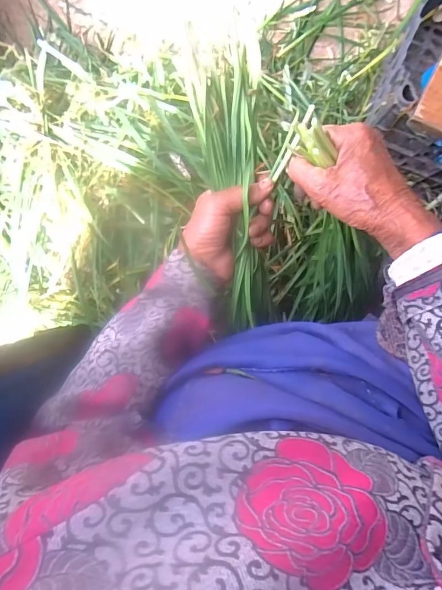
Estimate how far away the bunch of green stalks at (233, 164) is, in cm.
39.6
